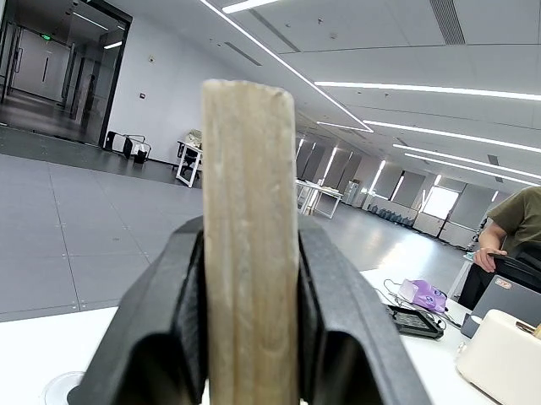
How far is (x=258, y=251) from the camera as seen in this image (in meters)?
0.064

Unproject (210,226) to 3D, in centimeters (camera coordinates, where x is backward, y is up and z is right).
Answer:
(-6.4, -0.4, -1.4)

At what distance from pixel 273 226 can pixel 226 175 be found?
0.057 feet

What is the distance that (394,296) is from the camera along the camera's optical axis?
0.967m

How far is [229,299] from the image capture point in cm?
6.4

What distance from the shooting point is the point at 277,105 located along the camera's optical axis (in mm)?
65

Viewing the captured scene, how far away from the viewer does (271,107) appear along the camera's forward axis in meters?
0.065

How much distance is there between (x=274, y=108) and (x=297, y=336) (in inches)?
2.29

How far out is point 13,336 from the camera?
0.325 m

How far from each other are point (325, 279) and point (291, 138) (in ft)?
0.118

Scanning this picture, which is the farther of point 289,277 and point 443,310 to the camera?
point 443,310

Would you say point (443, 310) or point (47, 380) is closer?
point (47, 380)

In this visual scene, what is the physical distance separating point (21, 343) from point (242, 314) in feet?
1.394

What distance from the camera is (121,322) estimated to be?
0.054m

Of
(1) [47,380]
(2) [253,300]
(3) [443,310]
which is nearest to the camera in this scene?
(2) [253,300]

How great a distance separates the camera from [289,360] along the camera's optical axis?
6.5 centimetres

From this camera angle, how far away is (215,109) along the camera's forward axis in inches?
2.54

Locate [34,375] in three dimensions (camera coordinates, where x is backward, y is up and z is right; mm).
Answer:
(-292, -192, -272)

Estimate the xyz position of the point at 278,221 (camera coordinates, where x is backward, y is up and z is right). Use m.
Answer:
(-0.064, -0.002, 0.003)

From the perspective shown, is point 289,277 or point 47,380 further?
point 47,380

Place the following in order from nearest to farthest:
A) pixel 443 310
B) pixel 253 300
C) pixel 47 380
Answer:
pixel 253 300
pixel 47 380
pixel 443 310

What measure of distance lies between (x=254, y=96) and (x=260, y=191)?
2.4 cm
